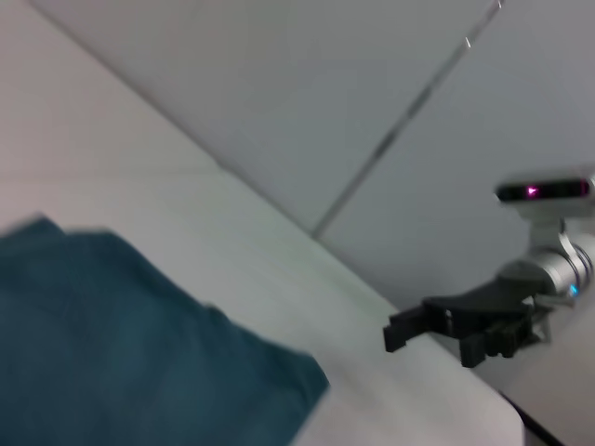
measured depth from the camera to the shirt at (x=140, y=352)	42.2 cm
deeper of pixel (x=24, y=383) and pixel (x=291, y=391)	pixel (x=291, y=391)
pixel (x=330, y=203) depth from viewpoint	86.6 cm
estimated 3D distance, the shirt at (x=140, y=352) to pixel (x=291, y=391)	12.8 cm
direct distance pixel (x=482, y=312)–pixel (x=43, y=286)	32.7 cm
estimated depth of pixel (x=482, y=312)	43.2 cm
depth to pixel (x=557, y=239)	50.5 cm
